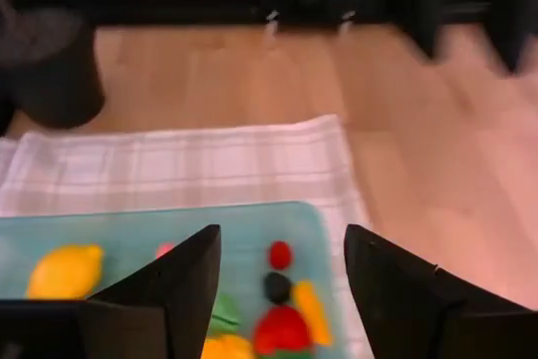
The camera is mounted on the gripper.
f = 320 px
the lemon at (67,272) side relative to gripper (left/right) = left
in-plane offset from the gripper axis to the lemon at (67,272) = 150 millimetres left / 88 millimetres down
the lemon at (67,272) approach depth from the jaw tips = 104 millimetres
